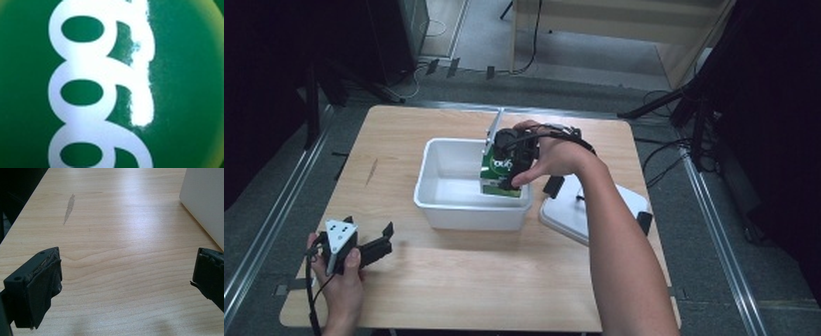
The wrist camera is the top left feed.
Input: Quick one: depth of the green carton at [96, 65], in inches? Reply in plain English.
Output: From the lens, the green carton at [96, 65] is about 3 in away.
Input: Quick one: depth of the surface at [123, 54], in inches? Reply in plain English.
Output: From the lens, the surface at [123, 54] is about 3 in away.
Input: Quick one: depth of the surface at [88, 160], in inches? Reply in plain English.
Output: From the lens, the surface at [88, 160] is about 3 in away.
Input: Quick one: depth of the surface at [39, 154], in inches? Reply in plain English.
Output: From the lens, the surface at [39, 154] is about 3 in away.
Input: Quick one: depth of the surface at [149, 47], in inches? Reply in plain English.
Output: From the lens, the surface at [149, 47] is about 3 in away.
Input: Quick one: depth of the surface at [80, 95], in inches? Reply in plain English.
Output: From the lens, the surface at [80, 95] is about 3 in away.
